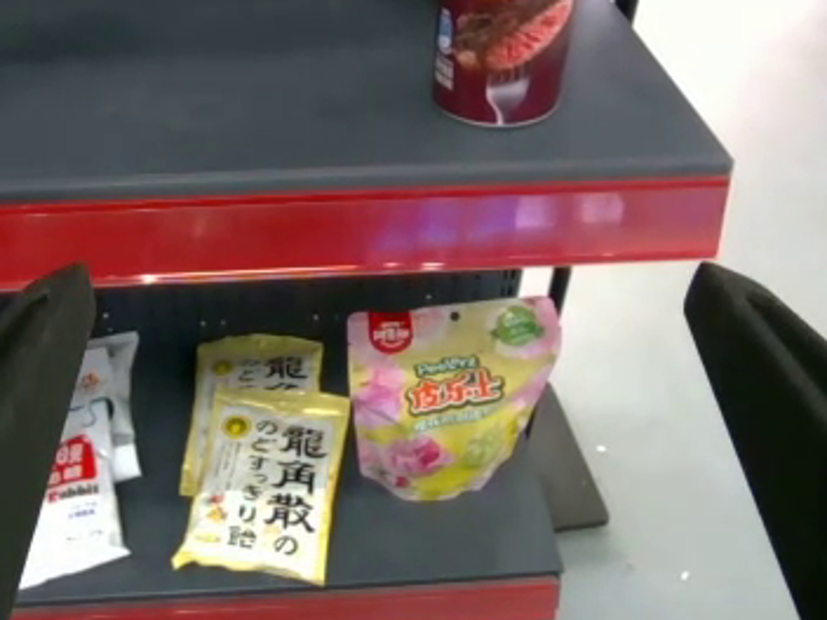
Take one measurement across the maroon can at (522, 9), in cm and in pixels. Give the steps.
Actual span ≈ 6.1 cm
Opposite edges: (439, 7), (573, 11)
Apparent span = √((573 − 439)² + (11 − 7)²) = 134 px
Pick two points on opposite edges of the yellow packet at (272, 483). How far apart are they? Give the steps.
Actual span ≈ 12.2 cm
Opposite edges: (206, 474), (334, 493)
Apparent span = √((334 − 206)² + (493 − 474)²) = 129 px
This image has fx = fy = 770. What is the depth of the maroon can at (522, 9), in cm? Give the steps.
Depth = focal length × actual span / apparent span = 770 × 6.1 / 134 = 35.1 cm
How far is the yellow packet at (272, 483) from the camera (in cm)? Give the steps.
Depth = focal length × actual span / apparent span = 770 × 12.2 / 129 = 72.8 cm
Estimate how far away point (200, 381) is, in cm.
80.5
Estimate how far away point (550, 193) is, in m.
0.360
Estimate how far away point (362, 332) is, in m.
0.688
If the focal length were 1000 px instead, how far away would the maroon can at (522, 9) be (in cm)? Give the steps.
Depth = focal length × actual span / apparent span = 1000 × 6.1 / 134 = 45.5 cm
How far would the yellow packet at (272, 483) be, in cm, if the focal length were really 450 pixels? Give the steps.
Depth = focal length × actual span / apparent span = 450 × 12.2 / 129 = 42.6 cm
